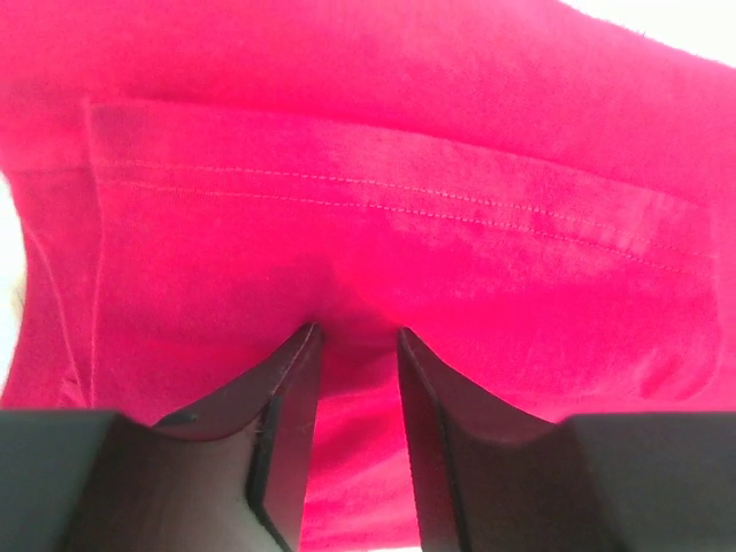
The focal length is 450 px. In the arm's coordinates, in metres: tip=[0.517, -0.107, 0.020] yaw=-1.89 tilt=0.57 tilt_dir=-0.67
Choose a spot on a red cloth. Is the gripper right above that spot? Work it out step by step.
Red cloth: pixel (499, 177)
Spot straight below the gripper: (352, 330)
Gap right in the picture ≈ 0.049 m
Gap up in the picture ≈ 0.049 m
Picture right, in the arm's axes = (cos(yaw), sin(yaw)) = (cos(-1.89), sin(-1.89)) = (-0.314, -0.949)
Picture up, in the arm's axes = (-sin(yaw), cos(yaw)) = (0.949, -0.314)
Move = gap right × picture right + gap up × picture up = 0.049 × (-0.314, -0.949) + 0.049 × (0.949, -0.314) = (0.031, -0.062) m
Target = tip + move = (0.517, -0.107) + (0.031, -0.062) = (0.548, -0.169) m
Distance to move = √(0.031² + (-0.062)²) = 0.069 m
Lined up (within 0.02 m)? 0.069 ≥ 0.02, so no
